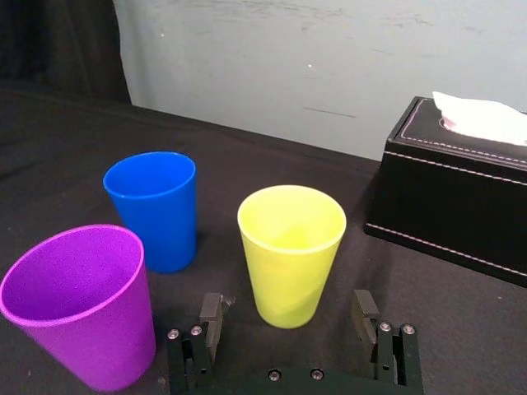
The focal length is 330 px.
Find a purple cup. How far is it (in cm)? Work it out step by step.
Location: (74, 292)
Edges: (35, 247), (155, 346)
Size in the image = √((155 - 35)² + (346 - 247)²) = 156 px
Real size ≈ 8.7 cm
Distance = focal length · real size / size in the image = 330 · 8.7 / 156 = 18.4 cm
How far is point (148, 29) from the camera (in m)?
0.81
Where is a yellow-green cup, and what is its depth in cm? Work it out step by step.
Location: (291, 224)
Edges: (284, 185), (312, 316)
Size in the image = √((312 - 284)² + (316 - 185)²) = 134 px
Real size ≈ 9.0 cm
Distance = focal length · real size / size in the image = 330 · 9.0 / 134 = 22.2 cm
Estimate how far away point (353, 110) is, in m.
0.65
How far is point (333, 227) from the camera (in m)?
0.20
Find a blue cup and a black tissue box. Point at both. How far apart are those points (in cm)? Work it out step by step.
Blue cup: at (151, 185), depth ≈ 26.4 cm
Black tissue box: at (449, 202), depth ≈ 24.7 cm
Gap in the image plane ≈ 23.4 cm
Depth gap = 26.4 - 24.7 = 1.7 cm
Straight-line distance = √(gap in the image plane² + depth gap²) = √(23.4² + 1.7²) = 23.5 cm
